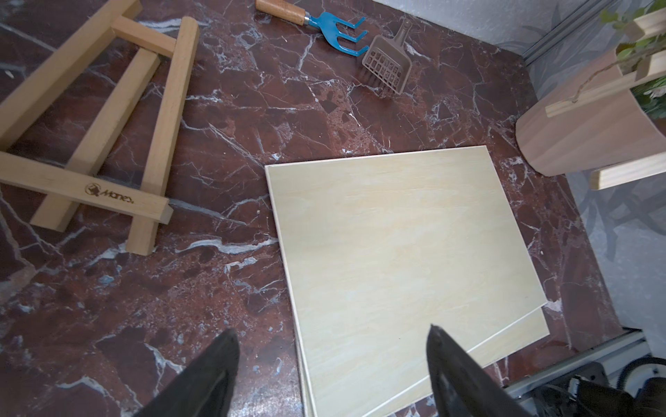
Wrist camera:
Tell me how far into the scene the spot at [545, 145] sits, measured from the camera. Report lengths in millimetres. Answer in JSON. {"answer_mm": 500}
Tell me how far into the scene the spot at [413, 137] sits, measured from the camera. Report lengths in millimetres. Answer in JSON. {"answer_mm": 439}
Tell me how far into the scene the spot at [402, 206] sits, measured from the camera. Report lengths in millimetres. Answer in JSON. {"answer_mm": 372}
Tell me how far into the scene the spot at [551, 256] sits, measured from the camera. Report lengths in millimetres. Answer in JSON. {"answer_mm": 493}
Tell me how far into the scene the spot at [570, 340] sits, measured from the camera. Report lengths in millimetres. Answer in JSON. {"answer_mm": 445}
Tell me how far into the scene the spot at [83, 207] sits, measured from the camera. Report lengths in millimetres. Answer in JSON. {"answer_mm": 236}
